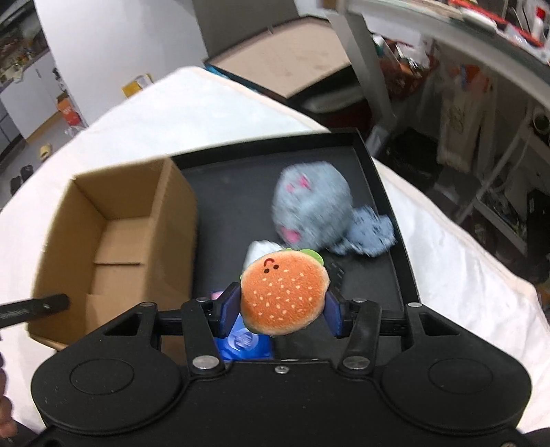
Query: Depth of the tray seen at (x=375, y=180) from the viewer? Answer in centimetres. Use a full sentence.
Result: In this image, the depth of the tray seen at (x=375, y=180) is roughly 28.5 centimetres.
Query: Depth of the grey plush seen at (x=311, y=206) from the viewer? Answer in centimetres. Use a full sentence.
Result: In this image, the depth of the grey plush seen at (x=311, y=206) is roughly 22.9 centimetres.
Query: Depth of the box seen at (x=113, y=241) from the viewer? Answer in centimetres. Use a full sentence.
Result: In this image, the depth of the box seen at (x=113, y=241) is roughly 27.9 centimetres.
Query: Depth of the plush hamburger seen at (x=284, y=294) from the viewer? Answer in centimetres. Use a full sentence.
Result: In this image, the depth of the plush hamburger seen at (x=284, y=294) is roughly 11.7 centimetres.
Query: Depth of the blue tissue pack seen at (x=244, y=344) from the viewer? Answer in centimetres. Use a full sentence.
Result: In this image, the depth of the blue tissue pack seen at (x=244, y=344) is roughly 20.7 centimetres.
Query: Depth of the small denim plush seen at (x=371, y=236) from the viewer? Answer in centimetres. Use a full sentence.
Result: In this image, the depth of the small denim plush seen at (x=371, y=236) is roughly 24.9 centimetres.
